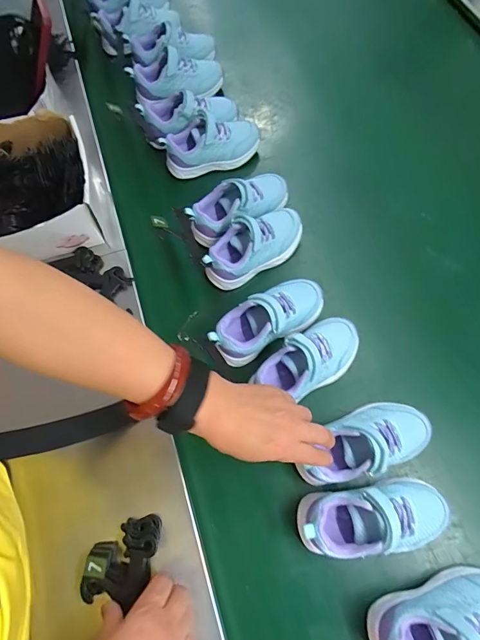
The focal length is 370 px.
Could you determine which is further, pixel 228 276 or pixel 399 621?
pixel 228 276

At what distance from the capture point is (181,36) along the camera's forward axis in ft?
2.180

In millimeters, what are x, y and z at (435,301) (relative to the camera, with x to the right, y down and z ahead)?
(471, -44, 890)

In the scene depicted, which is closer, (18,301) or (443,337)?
(18,301)

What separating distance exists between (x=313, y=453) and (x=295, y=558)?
160mm

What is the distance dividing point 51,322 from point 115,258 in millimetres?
341

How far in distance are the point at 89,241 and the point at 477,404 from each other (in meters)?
0.896

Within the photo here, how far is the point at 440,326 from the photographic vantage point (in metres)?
0.898

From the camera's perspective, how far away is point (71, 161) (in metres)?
0.487

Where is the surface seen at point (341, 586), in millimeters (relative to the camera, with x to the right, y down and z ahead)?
(113, 297, 414)

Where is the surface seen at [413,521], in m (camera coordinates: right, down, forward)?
(0.183, 0.213, 0.392)

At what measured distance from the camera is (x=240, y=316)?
501 millimetres

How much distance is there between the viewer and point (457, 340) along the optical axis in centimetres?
89.5

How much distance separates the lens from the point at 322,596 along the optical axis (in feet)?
1.354

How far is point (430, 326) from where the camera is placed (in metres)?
0.902

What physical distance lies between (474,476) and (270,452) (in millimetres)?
726

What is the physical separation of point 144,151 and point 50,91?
179mm

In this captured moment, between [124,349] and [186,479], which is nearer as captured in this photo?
[124,349]

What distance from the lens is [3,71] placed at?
666 millimetres

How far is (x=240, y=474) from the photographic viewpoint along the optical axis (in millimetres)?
476

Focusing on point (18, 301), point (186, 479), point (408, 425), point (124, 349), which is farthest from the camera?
point (186, 479)

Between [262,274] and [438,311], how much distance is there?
0.555 meters

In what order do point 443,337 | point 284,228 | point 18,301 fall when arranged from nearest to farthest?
1. point 18,301
2. point 284,228
3. point 443,337
